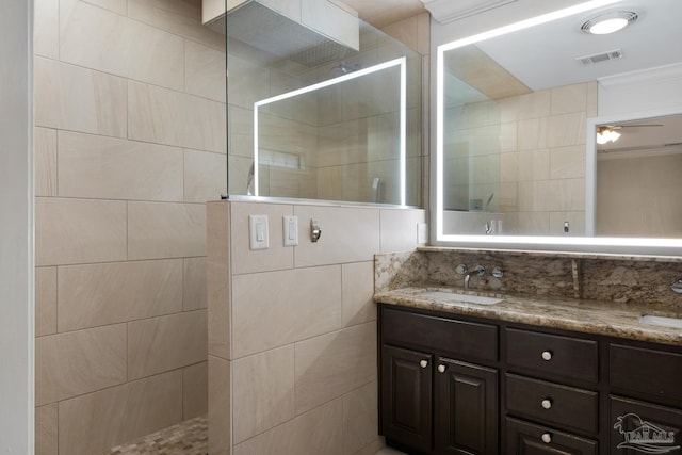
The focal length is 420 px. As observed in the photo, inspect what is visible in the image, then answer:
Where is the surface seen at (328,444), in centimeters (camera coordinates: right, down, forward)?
(-6, 102, 197)

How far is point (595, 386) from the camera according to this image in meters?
1.59

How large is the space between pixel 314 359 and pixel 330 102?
1254mm

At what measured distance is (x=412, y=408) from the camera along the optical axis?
2088mm

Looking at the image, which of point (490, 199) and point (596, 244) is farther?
point (490, 199)

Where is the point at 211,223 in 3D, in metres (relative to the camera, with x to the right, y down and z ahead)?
(-0.49, -0.02, 1.60)

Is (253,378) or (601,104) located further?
(601,104)

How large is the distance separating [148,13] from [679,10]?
8.64 feet

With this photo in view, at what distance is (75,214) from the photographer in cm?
204

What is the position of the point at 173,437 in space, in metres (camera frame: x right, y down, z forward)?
(-0.91, 1.14, 2.29)

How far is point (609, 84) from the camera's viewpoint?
2.08 meters

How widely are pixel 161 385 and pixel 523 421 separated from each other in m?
1.89

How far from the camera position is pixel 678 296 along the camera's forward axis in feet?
6.11

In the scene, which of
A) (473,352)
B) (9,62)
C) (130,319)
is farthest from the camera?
(130,319)

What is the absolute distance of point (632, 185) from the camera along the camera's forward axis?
1.99 metres

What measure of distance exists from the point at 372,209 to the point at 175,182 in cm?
116

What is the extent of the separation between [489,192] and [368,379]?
1261 millimetres

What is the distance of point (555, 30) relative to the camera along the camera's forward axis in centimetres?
218

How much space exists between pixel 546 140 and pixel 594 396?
50.6 inches

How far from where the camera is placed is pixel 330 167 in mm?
2102

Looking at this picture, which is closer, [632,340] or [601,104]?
[632,340]

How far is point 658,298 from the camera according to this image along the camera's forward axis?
1.91 meters

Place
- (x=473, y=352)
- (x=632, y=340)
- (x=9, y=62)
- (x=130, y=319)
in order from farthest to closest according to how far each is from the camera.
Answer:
(x=130, y=319), (x=473, y=352), (x=632, y=340), (x=9, y=62)
